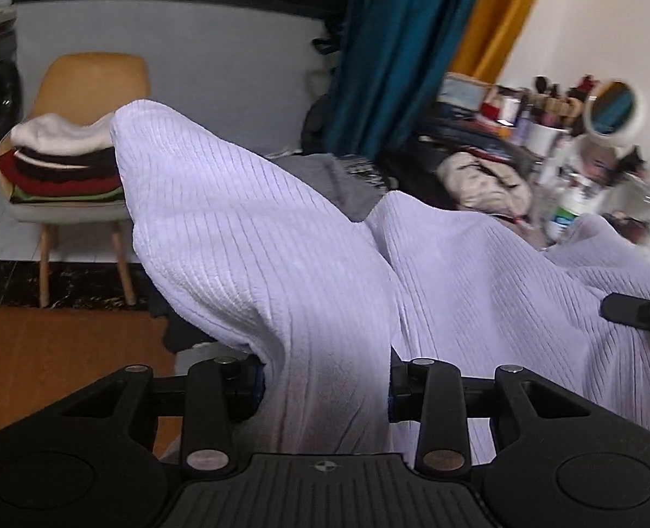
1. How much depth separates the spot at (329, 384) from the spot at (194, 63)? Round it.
194 cm
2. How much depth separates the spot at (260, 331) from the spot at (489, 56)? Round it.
91 cm
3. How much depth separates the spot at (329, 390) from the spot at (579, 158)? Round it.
78 cm
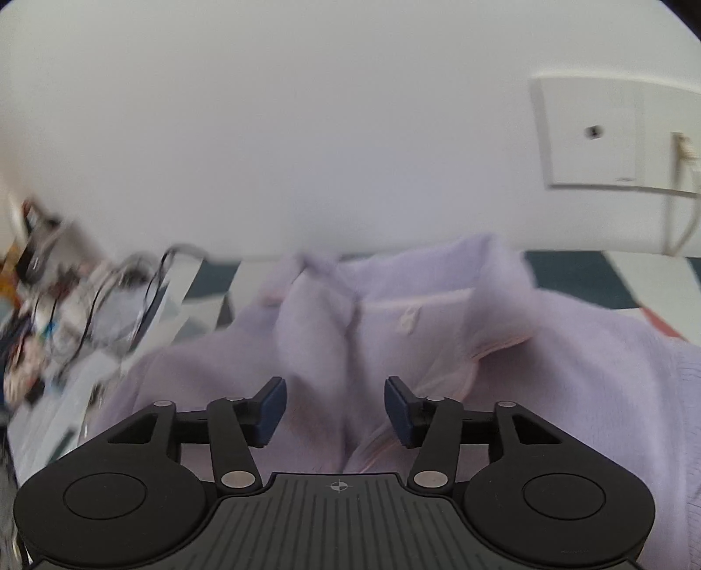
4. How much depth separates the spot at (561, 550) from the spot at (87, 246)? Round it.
58 cm
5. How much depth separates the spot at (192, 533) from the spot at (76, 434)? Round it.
26 cm
